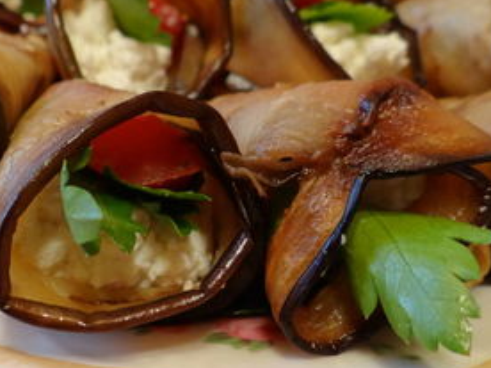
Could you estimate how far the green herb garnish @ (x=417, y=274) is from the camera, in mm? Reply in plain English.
The estimated depth of the green herb garnish @ (x=417, y=274) from the camera is 199 millimetres.
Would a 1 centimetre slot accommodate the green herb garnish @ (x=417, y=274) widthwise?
No
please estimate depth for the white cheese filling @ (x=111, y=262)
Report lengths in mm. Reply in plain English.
The white cheese filling @ (x=111, y=262) is at a depth of 212 millimetres.
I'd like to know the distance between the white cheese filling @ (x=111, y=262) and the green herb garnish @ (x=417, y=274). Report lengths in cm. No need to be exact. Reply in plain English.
The green herb garnish @ (x=417, y=274) lies at a distance from the white cheese filling @ (x=111, y=262) of about 5 centimetres.
